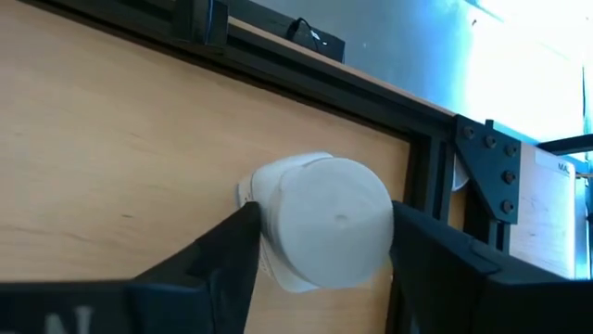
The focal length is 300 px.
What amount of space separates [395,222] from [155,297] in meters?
0.075

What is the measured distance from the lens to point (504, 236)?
0.654ft

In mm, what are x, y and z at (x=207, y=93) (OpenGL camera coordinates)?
(-50, 40, -165)

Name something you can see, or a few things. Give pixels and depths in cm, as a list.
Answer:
- white medicine bottle (323,227): 9.9 cm

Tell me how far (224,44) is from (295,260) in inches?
4.30

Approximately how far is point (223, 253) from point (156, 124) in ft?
0.364

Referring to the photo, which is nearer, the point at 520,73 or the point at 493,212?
the point at 493,212

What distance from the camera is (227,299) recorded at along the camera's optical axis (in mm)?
68

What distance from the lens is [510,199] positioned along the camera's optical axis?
0.202 metres

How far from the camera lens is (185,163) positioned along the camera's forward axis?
0.157 meters

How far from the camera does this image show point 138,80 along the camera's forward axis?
0.154 meters

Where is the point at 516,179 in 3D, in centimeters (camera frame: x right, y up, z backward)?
(15.1, -0.9, -20.7)

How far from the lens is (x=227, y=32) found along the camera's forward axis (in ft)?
0.494

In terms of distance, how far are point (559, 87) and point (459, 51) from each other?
0.754m

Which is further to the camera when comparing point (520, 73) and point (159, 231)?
point (520, 73)

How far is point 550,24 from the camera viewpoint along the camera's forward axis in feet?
5.755

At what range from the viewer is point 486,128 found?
20.4 centimetres

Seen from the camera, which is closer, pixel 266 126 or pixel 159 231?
pixel 159 231
